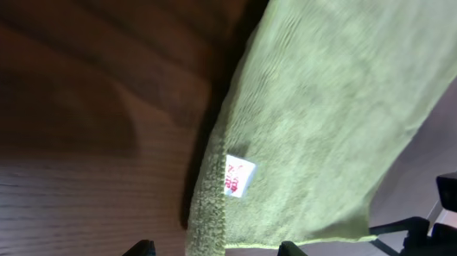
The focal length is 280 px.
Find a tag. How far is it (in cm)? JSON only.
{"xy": [239, 167], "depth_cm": 15.7}
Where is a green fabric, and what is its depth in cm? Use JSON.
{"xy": [351, 65], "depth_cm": 19.0}
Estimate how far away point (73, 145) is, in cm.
10.0
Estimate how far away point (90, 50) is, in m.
0.091
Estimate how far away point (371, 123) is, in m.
0.244
